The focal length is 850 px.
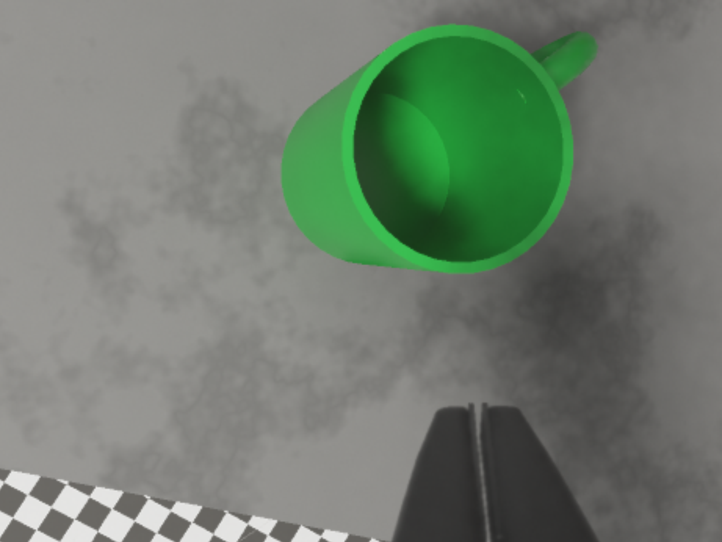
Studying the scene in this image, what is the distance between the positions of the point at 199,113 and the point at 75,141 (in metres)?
0.042

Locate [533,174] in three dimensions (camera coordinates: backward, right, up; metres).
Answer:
(-0.250, 0.051, 0.028)

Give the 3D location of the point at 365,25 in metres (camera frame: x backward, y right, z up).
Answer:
(-0.312, 0.002, 0.089)

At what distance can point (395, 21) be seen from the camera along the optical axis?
12.38 inches

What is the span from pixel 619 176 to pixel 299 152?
14.1 cm

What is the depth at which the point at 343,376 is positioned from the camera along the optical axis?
31.4 cm

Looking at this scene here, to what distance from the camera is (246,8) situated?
0.300 m

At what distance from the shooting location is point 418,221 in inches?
12.41

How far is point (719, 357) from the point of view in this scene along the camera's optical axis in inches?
14.02

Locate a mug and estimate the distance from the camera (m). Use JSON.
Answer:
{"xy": [437, 152], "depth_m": 0.316}

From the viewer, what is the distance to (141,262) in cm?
29.4

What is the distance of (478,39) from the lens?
8.93 inches

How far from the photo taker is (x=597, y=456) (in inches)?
13.49

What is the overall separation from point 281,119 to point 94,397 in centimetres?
11.6

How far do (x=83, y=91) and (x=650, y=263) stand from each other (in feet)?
0.742
